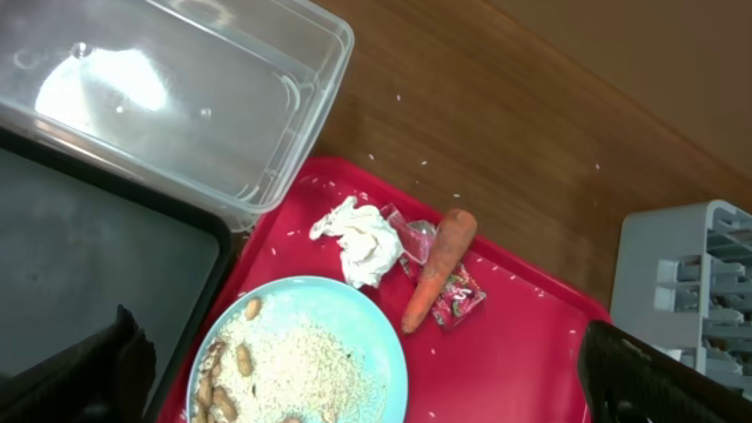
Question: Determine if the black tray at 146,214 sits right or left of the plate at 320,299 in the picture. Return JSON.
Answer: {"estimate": "left"}

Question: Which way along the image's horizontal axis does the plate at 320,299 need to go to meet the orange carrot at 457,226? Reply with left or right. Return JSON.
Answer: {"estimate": "right"}

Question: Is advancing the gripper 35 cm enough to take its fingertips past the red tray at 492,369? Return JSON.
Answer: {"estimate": true}

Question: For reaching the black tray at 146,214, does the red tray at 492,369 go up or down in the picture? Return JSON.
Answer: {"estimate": "up"}

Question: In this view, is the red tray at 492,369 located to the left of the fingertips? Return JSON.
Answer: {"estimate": false}

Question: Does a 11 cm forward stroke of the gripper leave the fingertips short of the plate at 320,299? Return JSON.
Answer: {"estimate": true}

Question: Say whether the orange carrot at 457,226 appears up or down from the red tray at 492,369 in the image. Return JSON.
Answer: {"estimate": "up"}

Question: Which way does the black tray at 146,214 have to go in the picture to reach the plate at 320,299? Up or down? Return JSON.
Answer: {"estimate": "down"}

